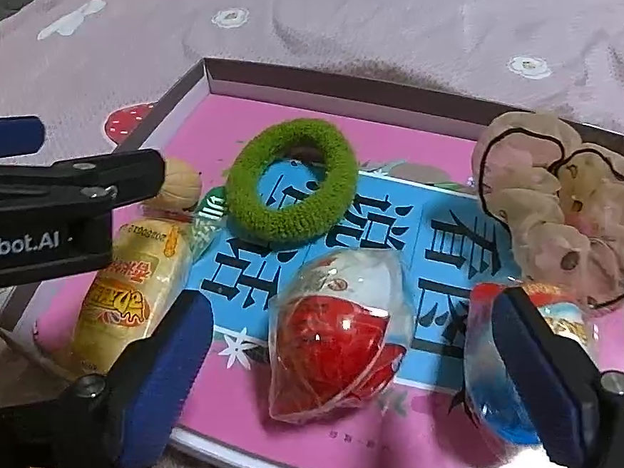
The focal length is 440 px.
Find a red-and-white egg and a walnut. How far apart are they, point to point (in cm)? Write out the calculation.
Red-and-white egg: pixel (338, 334), depth ≈ 13.5 cm
Walnut: pixel (181, 182), depth ≈ 21.5 cm
Difference across the image ≈ 9.8 cm
Depth difference = 21.5 - 13.5 = 8.0 cm
Distance = √(difference across the image² + depth difference²) = √(9.8² + 8.0²) = 12.7 cm
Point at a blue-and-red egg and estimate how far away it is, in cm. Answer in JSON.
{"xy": [492, 392], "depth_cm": 13.4}
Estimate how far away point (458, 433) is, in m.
0.153
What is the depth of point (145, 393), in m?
0.072
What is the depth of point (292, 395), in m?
0.138
